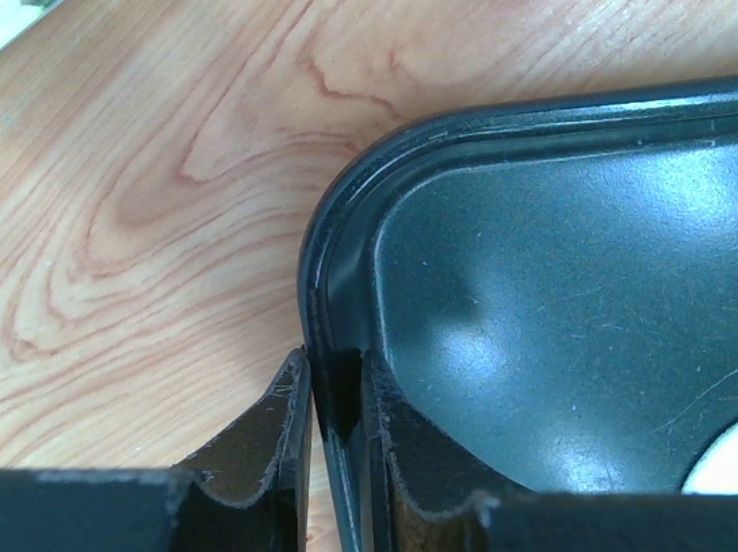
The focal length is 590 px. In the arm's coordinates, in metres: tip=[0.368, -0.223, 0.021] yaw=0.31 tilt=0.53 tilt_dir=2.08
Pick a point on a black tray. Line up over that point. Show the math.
Black tray: pixel (604, 263)
Where the gripper would land: (338, 355)
Offset right in the picture ≈ 0.065 m
Offset up in the picture ≈ 0.028 m
Picture right, in the arm's axes = (cos(yaw), sin(yaw)) = (cos(0.31), sin(0.31)) = (0.952, 0.305)
Picture up, in the arm's axes = (-sin(yaw), cos(yaw)) = (-0.305, 0.952)
Move = offset right · picture right + offset up · picture up = 0.065 · (0.952, 0.305) + 0.028 · (-0.305, 0.952) = (0.053, 0.046) m
New position = tip + move = (0.368, -0.223) + (0.053, 0.046) = (0.421, -0.177) m
Length of the move = √(0.053² + 0.046²) = 0.070 m
Already lined up (within 0.02 m)? 0.070 ≥ 0.02, so no
